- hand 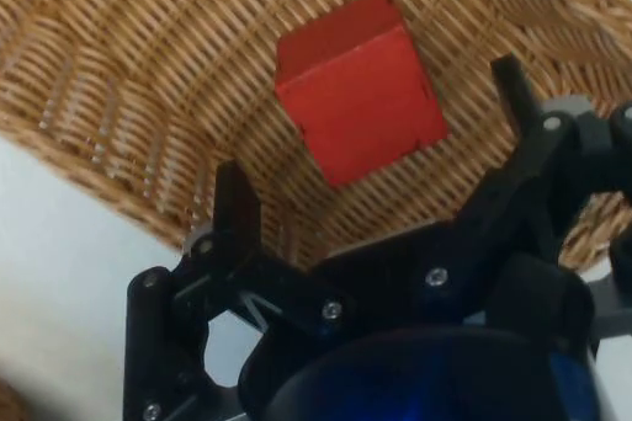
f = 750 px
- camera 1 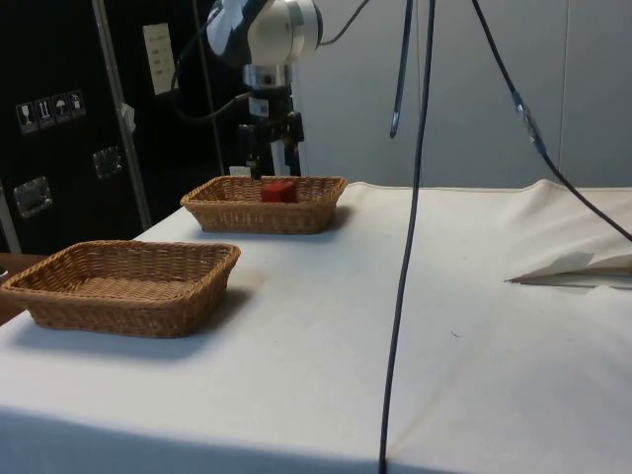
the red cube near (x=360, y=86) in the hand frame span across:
2.0 in
